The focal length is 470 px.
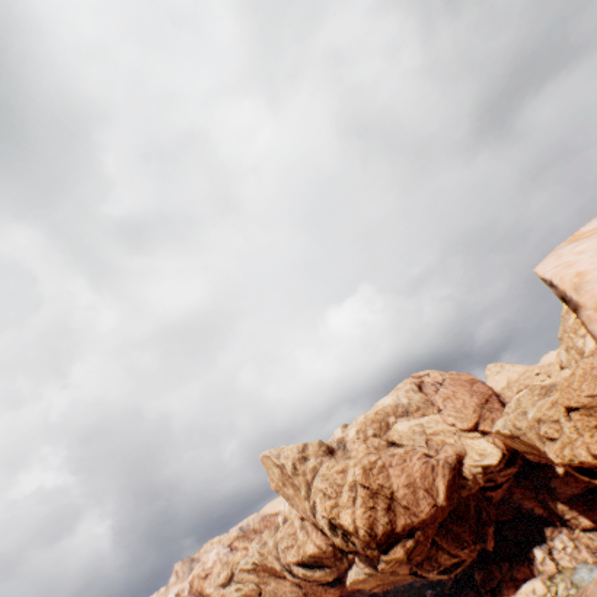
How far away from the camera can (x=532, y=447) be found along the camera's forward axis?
251 feet

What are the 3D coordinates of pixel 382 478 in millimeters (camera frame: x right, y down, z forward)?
(13322, 28856, 75272)

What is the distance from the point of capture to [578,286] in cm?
1029

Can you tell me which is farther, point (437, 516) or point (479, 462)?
point (479, 462)

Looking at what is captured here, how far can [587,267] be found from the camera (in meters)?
10.7

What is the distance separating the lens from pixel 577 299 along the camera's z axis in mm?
10250

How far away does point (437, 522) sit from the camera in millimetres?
74441

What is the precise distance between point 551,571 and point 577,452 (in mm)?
36544

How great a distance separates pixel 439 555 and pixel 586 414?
125 feet

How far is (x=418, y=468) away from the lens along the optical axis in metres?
76.2

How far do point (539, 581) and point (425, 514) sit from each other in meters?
25.5

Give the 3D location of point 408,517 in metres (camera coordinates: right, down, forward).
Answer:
(17.02, 34.17, 73.40)

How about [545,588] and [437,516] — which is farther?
[545,588]

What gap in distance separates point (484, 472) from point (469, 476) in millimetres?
3775

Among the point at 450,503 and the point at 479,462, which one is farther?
the point at 479,462

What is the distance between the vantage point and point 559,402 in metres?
60.7

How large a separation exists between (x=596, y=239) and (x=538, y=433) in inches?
2639

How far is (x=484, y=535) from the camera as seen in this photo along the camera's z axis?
81.7m

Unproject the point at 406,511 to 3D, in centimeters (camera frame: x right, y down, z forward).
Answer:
(1682, 3332, 7352)

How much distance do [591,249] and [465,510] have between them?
270ft

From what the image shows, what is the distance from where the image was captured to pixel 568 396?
198 ft
